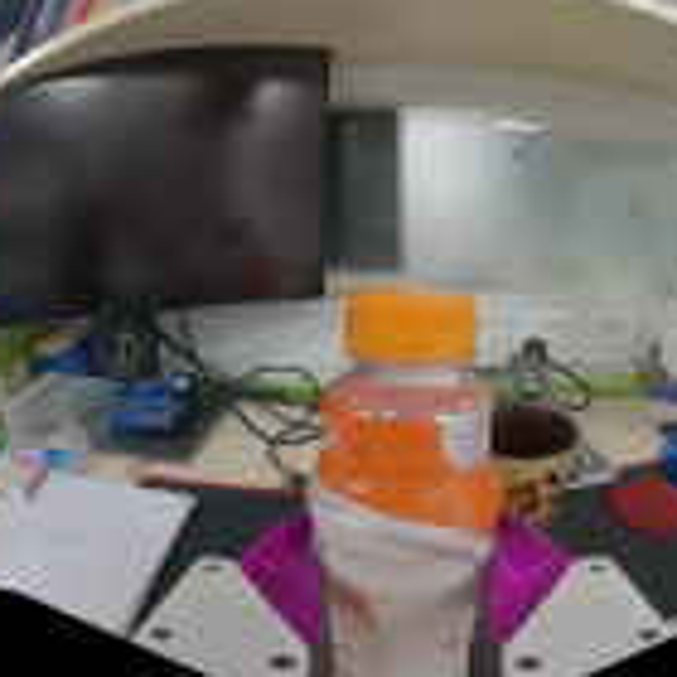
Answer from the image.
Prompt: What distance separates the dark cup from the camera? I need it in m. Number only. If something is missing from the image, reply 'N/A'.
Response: 0.279

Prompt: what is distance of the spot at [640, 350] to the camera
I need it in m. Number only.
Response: 0.509

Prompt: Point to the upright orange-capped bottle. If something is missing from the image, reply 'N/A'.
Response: [408, 495]

